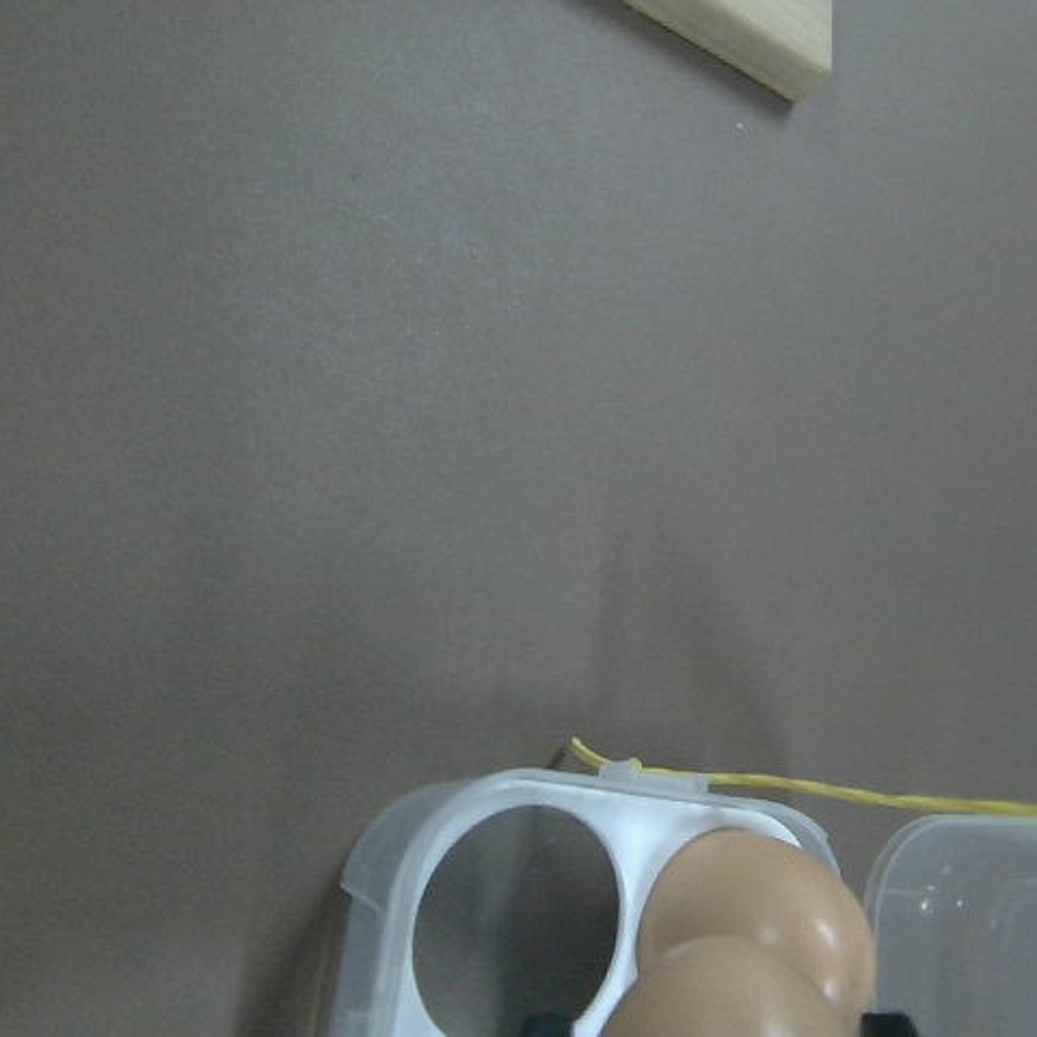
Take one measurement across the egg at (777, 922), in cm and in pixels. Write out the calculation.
Physical span ≈ 4.2 cm
Edge pixels: (651, 889), (873, 948)
Apparent span = √((873 - 651)² + (948 - 889)²) = 230 px
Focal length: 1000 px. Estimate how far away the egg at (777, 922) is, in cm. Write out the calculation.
Depth = focal length · physical span / apparent span = 1000 · 4.2 / 230 = 18.3 cm
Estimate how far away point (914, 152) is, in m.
0.358
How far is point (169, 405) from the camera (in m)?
0.194
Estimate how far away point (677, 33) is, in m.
0.298
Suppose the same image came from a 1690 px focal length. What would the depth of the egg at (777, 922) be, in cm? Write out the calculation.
Depth = focal length · physical span / apparent span = 1690 · 4.2 / 230 = 30.9 cm
